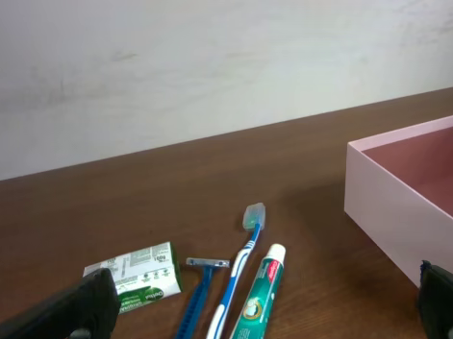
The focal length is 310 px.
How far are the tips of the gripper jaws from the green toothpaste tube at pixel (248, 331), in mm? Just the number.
175

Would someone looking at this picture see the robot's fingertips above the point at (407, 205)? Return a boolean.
False

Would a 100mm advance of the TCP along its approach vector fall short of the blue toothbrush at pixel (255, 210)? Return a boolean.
True

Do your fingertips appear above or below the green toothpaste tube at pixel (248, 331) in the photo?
Above

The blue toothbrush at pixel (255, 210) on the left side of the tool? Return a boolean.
True

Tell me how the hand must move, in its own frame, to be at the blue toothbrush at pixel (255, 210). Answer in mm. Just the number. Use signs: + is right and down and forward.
[-17, 135, 250]

